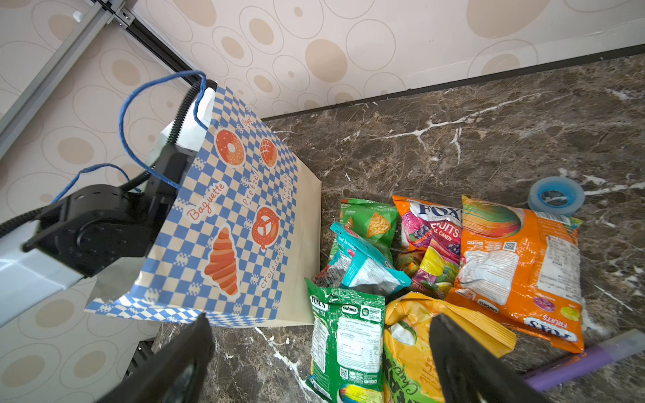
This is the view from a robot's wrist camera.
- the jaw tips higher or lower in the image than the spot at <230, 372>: higher
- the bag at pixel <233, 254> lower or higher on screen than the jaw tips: higher
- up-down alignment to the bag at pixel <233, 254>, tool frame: 7.3 centimetres down
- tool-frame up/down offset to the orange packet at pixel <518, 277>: 10.5 centimetres down
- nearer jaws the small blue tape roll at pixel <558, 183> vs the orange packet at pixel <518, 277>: the orange packet
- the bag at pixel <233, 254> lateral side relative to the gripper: left
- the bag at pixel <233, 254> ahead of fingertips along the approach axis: 13.3 centimetres
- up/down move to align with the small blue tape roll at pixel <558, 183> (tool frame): 2.6 centimetres down
